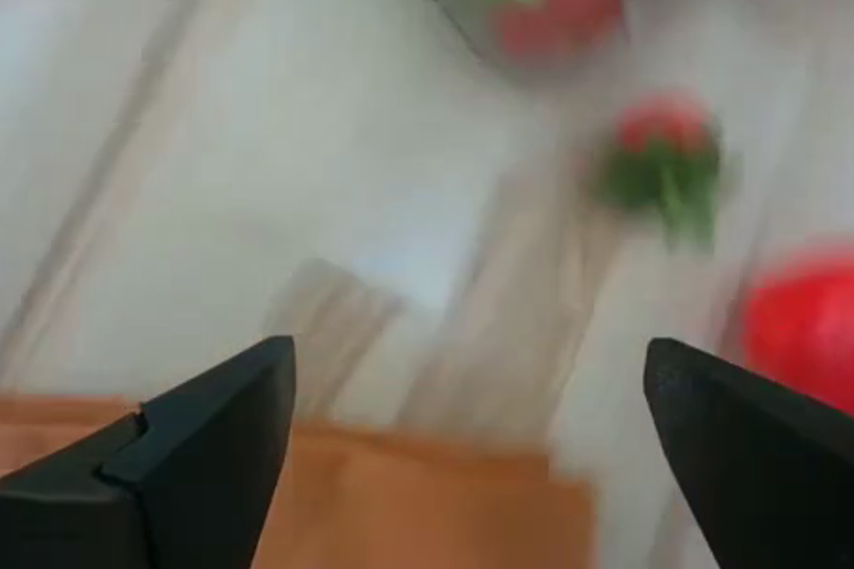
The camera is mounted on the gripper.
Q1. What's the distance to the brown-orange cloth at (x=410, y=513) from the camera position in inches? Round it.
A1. 6

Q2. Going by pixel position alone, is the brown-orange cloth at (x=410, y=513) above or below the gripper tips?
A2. below

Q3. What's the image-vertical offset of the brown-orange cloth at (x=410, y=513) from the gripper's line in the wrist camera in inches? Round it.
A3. 2 down

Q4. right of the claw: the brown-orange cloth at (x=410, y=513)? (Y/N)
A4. N

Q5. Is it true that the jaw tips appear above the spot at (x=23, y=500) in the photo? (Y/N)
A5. Y

